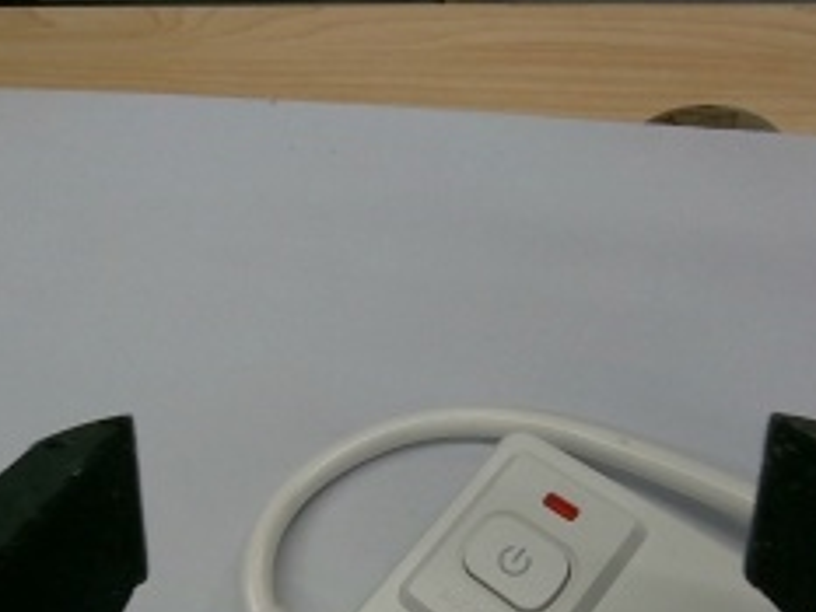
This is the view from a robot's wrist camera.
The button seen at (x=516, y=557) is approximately 1.8 cm in width.
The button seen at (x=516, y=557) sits 13.8 cm from the camera.
